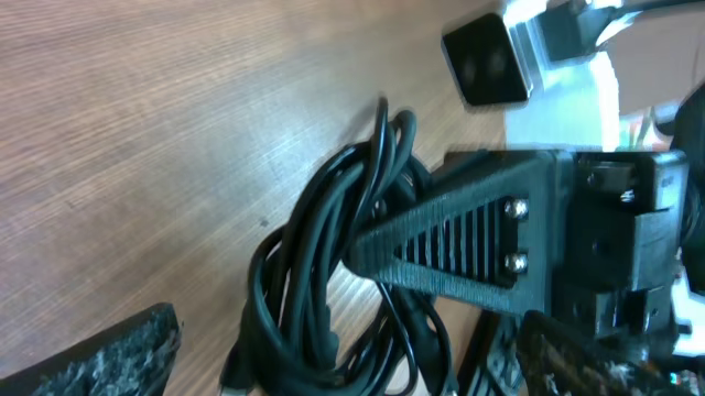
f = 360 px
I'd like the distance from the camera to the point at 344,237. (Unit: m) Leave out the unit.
0.118
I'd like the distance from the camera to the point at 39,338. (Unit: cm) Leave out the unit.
16.5
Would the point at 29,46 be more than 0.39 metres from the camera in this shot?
No.
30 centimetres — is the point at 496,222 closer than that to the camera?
Yes.
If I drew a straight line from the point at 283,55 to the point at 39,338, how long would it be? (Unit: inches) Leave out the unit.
9.7
